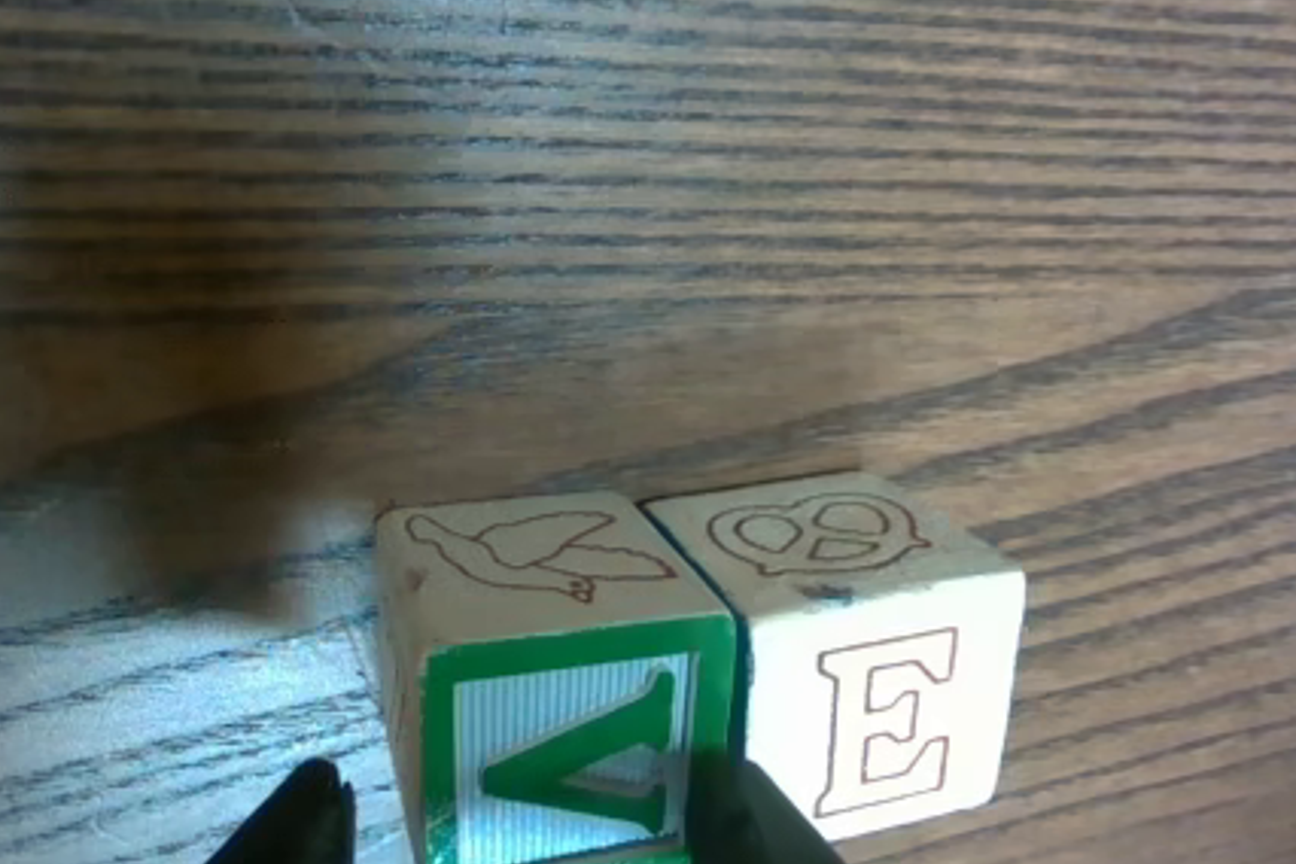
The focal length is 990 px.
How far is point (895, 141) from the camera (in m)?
0.110
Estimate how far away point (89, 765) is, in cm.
11.3
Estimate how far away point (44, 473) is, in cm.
10.1
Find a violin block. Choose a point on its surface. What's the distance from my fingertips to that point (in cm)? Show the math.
Where the fingertips would meet: pixel (507, 814), depth: about 9.5 cm
Violin block: pixel (871, 597), depth: about 9.5 cm
Ahead = object depth - fingertip depth = 9.5 - 9.5 = 0.0 cm
Right of the fingertips: about 3.5 cm
Down from the fingertips: about -2.1 cm
Total distance = sqrt(ahead^2 + right^2 + down^2) = sqrt(0.0^2 + 3.5^2 + (-2.1)^2) = 4.1 cm
